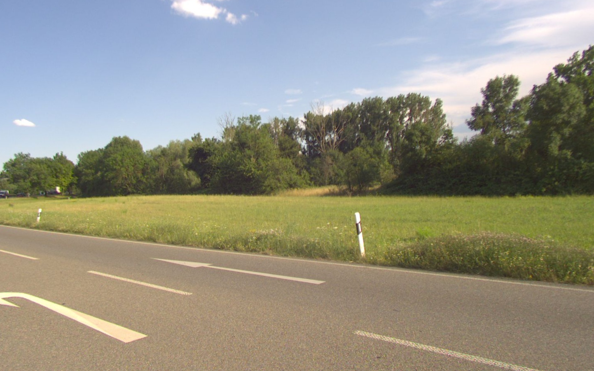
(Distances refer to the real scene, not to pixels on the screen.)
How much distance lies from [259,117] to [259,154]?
613 centimetres

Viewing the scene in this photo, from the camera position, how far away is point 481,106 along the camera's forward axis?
45593mm

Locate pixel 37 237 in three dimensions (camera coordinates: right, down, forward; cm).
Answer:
(-1074, 209, 1596)

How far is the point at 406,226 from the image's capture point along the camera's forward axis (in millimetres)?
14522

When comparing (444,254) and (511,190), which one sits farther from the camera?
(511,190)

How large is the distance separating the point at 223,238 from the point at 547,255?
7729 mm

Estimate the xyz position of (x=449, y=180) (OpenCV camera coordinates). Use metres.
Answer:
(14.93, -0.40, 42.61)

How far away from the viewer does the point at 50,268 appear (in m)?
8.37

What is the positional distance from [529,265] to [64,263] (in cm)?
947

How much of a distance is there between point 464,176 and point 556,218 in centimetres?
2751

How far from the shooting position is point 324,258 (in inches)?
372

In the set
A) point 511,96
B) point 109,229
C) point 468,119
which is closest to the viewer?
point 109,229

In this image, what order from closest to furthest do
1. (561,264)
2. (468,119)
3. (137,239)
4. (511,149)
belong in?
(561,264) → (137,239) → (511,149) → (468,119)

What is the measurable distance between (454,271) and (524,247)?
3.91ft

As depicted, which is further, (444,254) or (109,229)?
(109,229)

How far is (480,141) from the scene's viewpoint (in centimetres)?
3925

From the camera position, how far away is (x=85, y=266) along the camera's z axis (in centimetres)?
867

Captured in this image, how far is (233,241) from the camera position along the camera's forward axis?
38.1ft

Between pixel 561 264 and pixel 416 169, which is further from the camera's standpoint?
pixel 416 169

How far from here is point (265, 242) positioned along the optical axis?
1079cm

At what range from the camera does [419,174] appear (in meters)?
46.7

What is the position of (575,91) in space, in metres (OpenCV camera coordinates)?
(23.55, -7.75, 38.05)

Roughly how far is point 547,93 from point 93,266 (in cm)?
3917
